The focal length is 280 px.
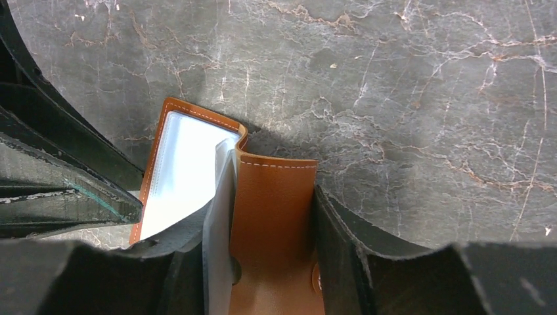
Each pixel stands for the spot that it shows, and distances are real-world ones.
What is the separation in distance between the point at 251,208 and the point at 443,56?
111mm

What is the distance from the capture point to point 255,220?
12.1cm

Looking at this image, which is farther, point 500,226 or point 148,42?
point 148,42

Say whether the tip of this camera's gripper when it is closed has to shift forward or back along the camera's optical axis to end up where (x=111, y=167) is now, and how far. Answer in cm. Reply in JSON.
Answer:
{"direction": "forward", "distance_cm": 2.0}

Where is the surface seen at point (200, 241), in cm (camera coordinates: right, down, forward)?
(-2.2, 2.3, 8.0)

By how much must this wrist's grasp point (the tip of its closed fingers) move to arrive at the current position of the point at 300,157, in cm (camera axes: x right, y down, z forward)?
(1.4, -1.7, 0.5)

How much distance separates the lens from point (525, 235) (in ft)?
0.413

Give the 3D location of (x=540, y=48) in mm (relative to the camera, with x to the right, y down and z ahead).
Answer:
(111, -46, 118)

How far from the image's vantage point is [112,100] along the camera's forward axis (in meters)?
0.192

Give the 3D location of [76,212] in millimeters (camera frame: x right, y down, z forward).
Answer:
(-100, 27, 141)

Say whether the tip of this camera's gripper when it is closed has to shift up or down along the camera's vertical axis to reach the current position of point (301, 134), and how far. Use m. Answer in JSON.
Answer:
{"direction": "up", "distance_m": 0.030}

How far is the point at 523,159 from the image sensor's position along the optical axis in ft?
0.406

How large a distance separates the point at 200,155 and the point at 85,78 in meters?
0.108

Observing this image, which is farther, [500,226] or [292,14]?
[292,14]

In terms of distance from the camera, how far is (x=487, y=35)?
123 millimetres

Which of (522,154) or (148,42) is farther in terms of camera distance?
(148,42)

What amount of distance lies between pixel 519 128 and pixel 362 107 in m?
0.067

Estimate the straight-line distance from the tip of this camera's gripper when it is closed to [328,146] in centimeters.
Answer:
3.7

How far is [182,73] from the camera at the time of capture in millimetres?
173

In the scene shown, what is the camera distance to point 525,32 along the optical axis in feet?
0.392

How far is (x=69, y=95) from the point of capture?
203mm

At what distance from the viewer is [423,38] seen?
13.1 centimetres

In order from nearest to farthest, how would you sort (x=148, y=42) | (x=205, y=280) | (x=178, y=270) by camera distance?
(x=178, y=270) < (x=205, y=280) < (x=148, y=42)

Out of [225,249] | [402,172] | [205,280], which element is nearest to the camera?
[205,280]

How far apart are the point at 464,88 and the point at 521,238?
2.84 inches

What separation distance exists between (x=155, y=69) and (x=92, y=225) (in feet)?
0.323

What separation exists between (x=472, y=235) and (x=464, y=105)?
61mm
